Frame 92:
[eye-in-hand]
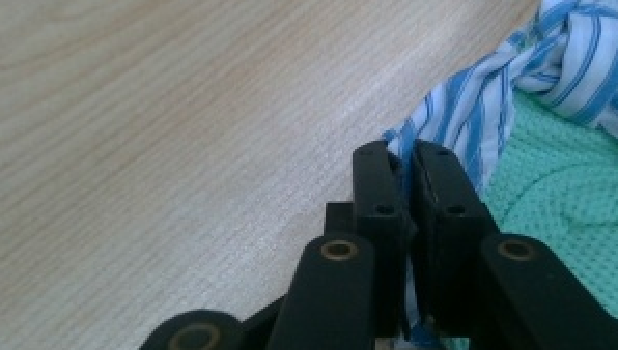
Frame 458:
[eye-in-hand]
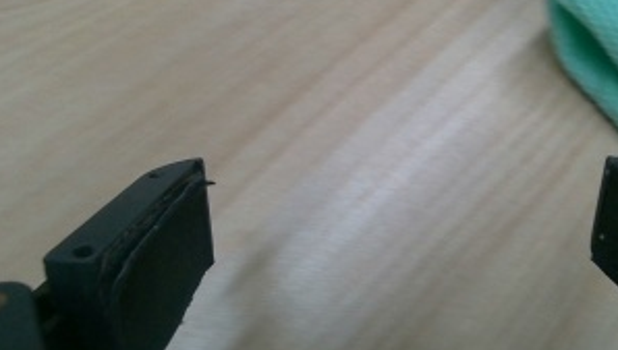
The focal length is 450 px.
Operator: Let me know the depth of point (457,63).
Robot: About 147 mm
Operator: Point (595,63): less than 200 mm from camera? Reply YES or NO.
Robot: YES
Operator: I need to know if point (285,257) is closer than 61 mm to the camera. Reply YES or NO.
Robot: NO
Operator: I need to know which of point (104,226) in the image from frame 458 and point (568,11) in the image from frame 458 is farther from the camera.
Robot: Point (568,11) in the image from frame 458
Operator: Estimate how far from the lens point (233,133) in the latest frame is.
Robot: About 145 mm
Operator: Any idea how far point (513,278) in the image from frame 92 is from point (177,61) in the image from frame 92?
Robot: About 104 mm
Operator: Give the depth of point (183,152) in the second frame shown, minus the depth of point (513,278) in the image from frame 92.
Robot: 84 mm
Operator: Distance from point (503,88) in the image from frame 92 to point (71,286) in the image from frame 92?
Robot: About 112 mm
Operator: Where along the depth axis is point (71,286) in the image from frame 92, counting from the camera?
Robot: About 116 mm
